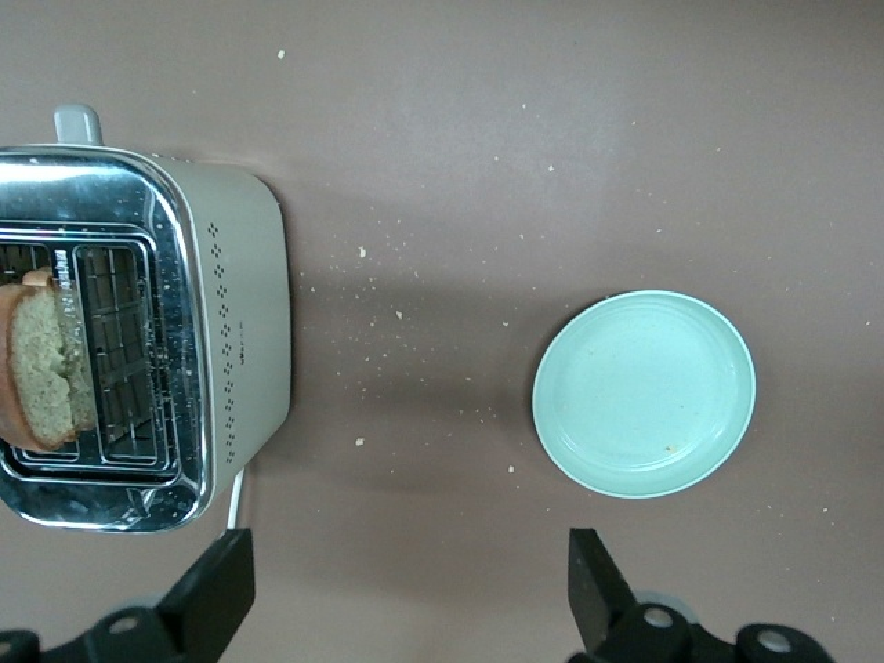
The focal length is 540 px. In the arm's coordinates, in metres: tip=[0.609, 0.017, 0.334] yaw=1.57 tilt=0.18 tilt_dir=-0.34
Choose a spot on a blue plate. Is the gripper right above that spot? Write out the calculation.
Blue plate: at (645, 380)
Where the gripper would land: (457, 309)
Offset right in the image: about 0.173 m
Offset up in the image: about -0.068 m
Image right, in the arm's axes = (cos(yaw), sin(yaw)) = (cos(1.57), sin(1.57)) = (0.001, 1.000)
Image up, in the arm's axes = (-sin(yaw), cos(yaw)) = (-1.000, 0.001)
Move = offset right * image right + offset up * image up = 0.173 * (0.001, 1.000) + (-0.068) * (-1.000, 0.001) = (0.068, 0.173) m
New position = tip + move = (0.609, 0.017) + (0.068, 0.173) = (0.677, 0.190) m
Length of the move = sqrt(0.068^2 + 0.173^2) = 0.186 m
Lined up (within 0.02 m)? 0.186 >= 0.02, so no
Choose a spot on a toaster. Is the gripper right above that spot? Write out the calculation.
Toaster: at (160, 247)
Where the gripper would land: (457, 309)
Offset right in the image: about -0.162 m
Offset up in the image: about 0.077 m
Image right, in the arm's axes = (cos(yaw), sin(yaw)) = (cos(1.57), sin(1.57)) = (0.001, 1.000)
Image up, in the arm's axes = (-sin(yaw), cos(yaw)) = (-1.000, 0.001)
Move = offset right * image right + offset up * image up = -0.162 * (0.001, 1.000) + 0.077 * (-1.000, 0.001) = (-0.077, -0.162) m
New position = tip + move = (0.609, 0.017) + (-0.077, -0.162) = (0.532, -0.145) m
Length of the move = sqrt((-0.077)^2 + (-0.162)^2) = 0.179 m
Lined up (within 0.02 m)? 0.179 >= 0.02, so no
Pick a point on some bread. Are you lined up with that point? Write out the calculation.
Bread: at (47, 401)
Where the gripper would land: (457, 309)
Offset right in the image: about -0.234 m
Offset up in the image: about -0.009 m
Image right, in the arm's axes = (cos(yaw), sin(yaw)) = (cos(1.57), sin(1.57)) = (0.001, 1.000)
Image up, in the arm's axes = (-sin(yaw), cos(yaw)) = (-1.000, 0.001)
Move = offset right * image right + offset up * image up = -0.234 * (0.001, 1.000) + (-0.009) * (-1.000, 0.001) = (0.009, -0.234) m
New position = tip + move = (0.609, 0.017) + (0.009, -0.234) = (0.618, -0.217) m
Length of the move = sqrt(0.009^2 + (-0.234)^2) = 0.234 m
Lined up (within 0.02 m)? 0.234 >= 0.02, so no
